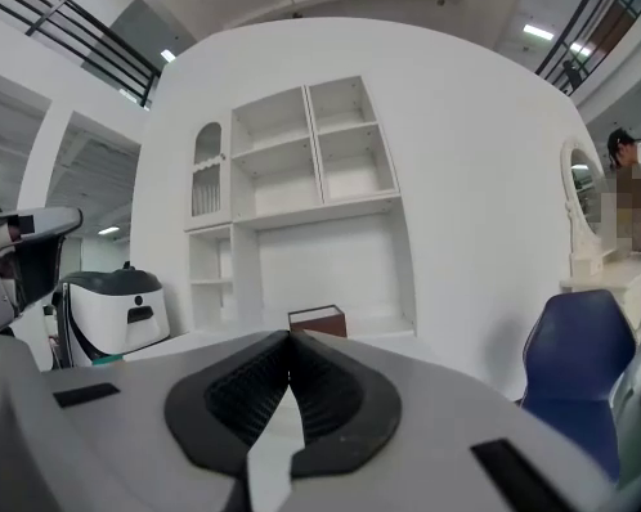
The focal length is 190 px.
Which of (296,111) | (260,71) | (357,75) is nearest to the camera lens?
(357,75)

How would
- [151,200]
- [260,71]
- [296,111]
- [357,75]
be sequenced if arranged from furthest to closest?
[151,200], [260,71], [296,111], [357,75]

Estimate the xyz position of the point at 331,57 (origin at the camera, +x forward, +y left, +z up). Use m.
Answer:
(0.922, -0.124, 1.310)

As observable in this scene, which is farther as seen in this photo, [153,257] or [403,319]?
[153,257]

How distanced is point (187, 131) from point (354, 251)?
1479 mm

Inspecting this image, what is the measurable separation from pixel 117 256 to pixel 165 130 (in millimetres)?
5657

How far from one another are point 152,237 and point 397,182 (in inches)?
62.78

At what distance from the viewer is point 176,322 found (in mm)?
1063

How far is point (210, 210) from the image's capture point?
783 millimetres

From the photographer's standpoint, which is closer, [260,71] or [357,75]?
[357,75]

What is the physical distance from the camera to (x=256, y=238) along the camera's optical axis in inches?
38.32

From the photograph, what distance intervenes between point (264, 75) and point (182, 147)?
0.811 meters

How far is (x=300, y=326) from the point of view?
64.7 centimetres

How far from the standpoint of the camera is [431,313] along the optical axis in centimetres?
85.1

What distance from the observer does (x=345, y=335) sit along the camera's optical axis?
2.235ft

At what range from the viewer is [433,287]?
2.796 feet

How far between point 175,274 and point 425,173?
156.9 cm

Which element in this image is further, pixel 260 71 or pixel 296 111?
pixel 260 71

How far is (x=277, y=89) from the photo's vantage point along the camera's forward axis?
967mm

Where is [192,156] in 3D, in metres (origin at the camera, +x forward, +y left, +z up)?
(0.794, 0.659, 0.515)

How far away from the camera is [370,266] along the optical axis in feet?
2.966

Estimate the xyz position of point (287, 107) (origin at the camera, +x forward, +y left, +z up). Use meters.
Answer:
(0.837, 0.152, 0.778)

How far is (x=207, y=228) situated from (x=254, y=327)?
513mm
